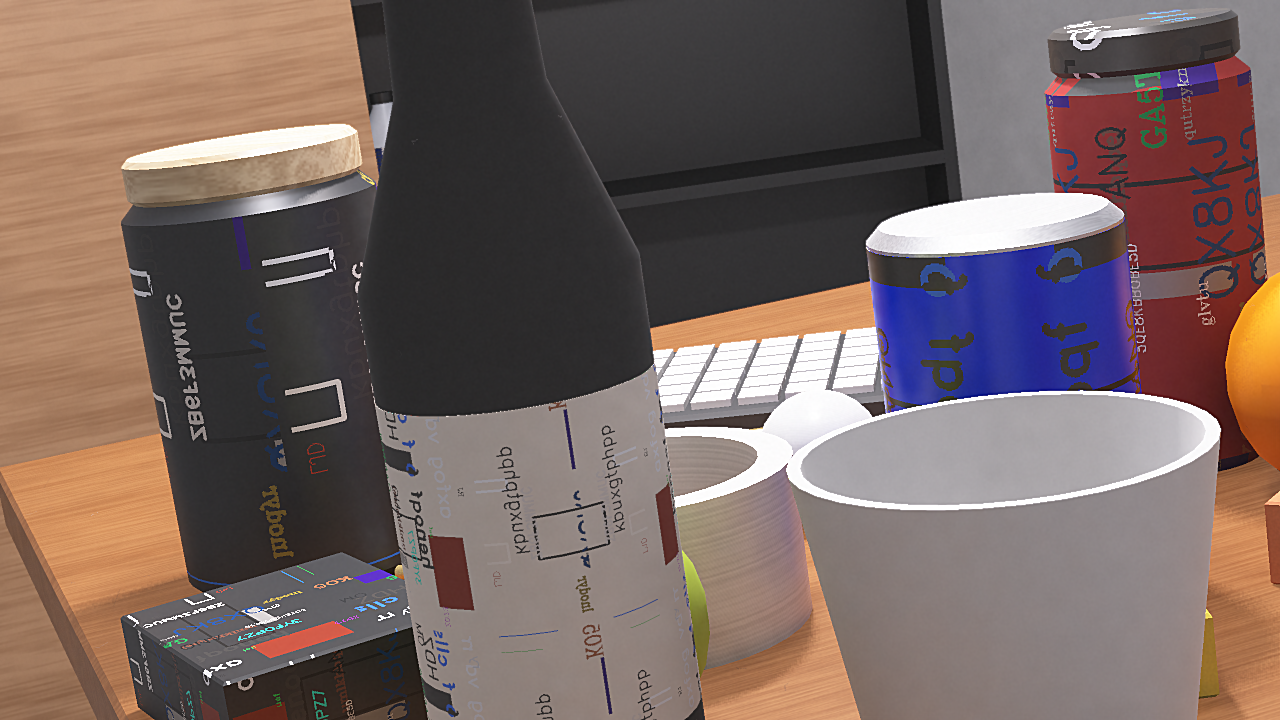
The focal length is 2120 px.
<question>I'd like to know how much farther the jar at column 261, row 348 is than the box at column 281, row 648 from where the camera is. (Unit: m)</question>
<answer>0.116 metres</answer>
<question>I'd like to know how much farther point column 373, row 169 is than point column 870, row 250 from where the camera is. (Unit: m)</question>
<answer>1.209 metres</answer>
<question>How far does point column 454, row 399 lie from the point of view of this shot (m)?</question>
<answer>0.422 metres</answer>
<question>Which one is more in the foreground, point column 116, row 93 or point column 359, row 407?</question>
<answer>Point column 359, row 407</answer>
